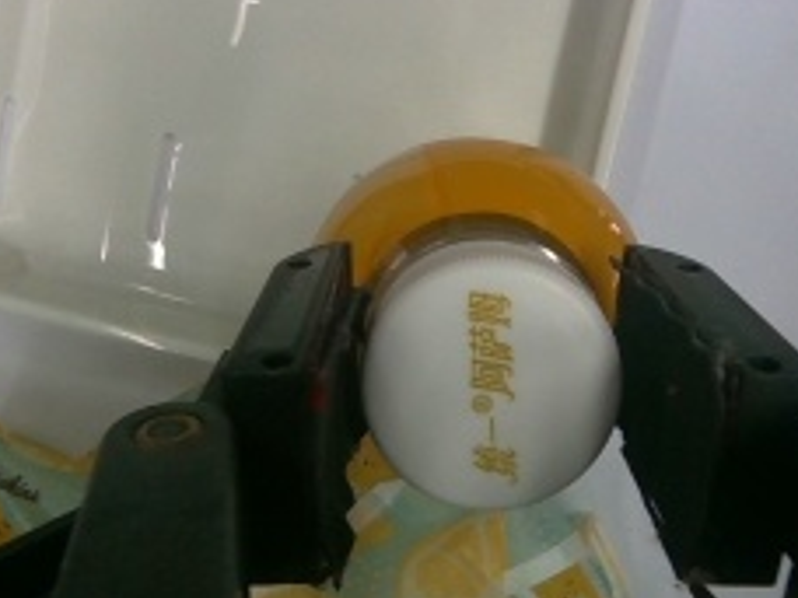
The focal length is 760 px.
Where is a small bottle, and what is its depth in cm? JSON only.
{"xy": [484, 236], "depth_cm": 9.5}
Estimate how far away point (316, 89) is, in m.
0.243
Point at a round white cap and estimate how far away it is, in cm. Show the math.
Position in the image: (491, 351)
Edge pixels: (491, 243), (491, 505)
Apparent size = 505 − 243 = 262 px
Physical size ≈ 3.3 cm
Distance from the camera = focal length × physical size / apparent size = 760 × 3.3 / 262 = 9.6 cm
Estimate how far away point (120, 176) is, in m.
0.249
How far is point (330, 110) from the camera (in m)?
0.244
